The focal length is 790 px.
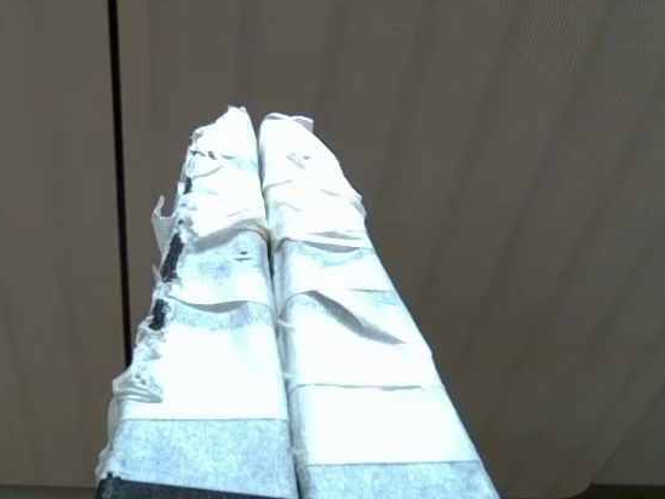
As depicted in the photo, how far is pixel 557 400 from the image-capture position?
660mm

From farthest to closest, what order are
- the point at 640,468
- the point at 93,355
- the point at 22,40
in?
the point at 640,468 > the point at 93,355 > the point at 22,40

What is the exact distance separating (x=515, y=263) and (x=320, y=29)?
0.728ft

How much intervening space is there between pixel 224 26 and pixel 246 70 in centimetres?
2.9

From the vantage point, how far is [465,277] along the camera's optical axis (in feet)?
1.76

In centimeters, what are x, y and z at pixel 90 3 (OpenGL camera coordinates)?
(-11.4, 11.6, -35.1)

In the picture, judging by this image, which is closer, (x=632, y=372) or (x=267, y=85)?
(x=267, y=85)

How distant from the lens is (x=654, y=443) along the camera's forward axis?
73.9cm

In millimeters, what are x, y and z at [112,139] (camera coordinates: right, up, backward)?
(-120, 59, -412)

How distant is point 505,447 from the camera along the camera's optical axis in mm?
708

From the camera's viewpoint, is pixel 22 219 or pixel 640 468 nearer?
pixel 22 219

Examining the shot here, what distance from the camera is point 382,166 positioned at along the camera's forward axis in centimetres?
45.5

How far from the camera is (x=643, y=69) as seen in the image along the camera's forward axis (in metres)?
0.43

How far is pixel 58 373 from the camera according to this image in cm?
56.2

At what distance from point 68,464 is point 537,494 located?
42.4 centimetres

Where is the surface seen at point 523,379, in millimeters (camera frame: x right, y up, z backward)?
(138, -96, -633)

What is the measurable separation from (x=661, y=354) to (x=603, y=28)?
302mm

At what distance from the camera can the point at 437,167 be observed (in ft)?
1.51

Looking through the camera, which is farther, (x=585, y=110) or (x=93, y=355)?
(x=93, y=355)

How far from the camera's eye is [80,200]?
0.44 m

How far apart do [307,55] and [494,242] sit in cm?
18.9

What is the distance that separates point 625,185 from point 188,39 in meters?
0.27

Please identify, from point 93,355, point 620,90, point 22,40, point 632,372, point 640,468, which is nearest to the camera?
point 22,40
